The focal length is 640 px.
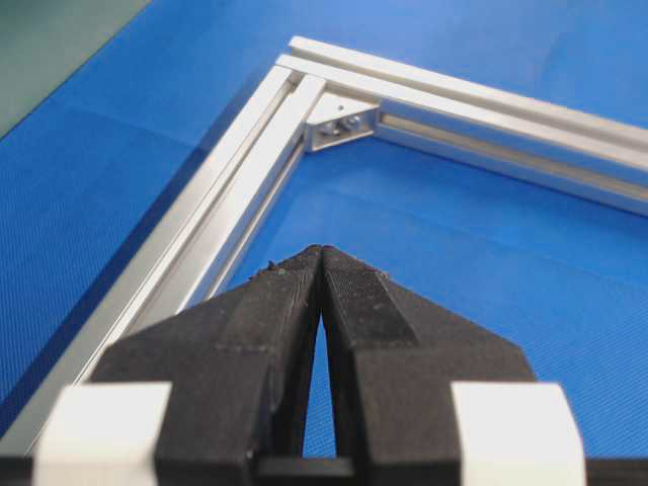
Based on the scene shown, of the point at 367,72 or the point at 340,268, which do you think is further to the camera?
the point at 367,72

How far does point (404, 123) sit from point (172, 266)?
0.131m

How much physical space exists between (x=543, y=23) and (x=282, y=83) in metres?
0.179

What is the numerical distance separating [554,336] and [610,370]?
0.071ft

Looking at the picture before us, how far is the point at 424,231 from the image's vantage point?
26.6cm

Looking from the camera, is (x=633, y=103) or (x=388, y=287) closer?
(x=388, y=287)

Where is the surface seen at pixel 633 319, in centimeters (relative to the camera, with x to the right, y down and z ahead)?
(12.1, 3.1, 24.2)

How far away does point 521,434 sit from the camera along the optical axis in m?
0.062

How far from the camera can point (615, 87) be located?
339 millimetres

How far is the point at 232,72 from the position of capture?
1.088ft

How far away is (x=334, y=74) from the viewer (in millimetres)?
297

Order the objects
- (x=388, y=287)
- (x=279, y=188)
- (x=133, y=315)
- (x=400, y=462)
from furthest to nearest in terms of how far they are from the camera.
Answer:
(x=279, y=188)
(x=133, y=315)
(x=388, y=287)
(x=400, y=462)

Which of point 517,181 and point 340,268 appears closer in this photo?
point 340,268

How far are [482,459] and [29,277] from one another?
0.718 ft

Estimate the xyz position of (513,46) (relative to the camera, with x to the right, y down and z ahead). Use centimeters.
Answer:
(11.3, -10.8, 36.0)

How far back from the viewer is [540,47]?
360mm

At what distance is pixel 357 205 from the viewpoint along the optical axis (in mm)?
274

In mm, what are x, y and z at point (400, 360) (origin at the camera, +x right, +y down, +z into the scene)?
(10, 14, 72)

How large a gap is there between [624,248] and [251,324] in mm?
225

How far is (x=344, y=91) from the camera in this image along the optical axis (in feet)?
0.969

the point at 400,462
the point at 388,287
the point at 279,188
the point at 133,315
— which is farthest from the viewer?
the point at 279,188

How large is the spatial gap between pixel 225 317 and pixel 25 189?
0.701 feet

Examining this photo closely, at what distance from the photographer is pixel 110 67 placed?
0.329 metres
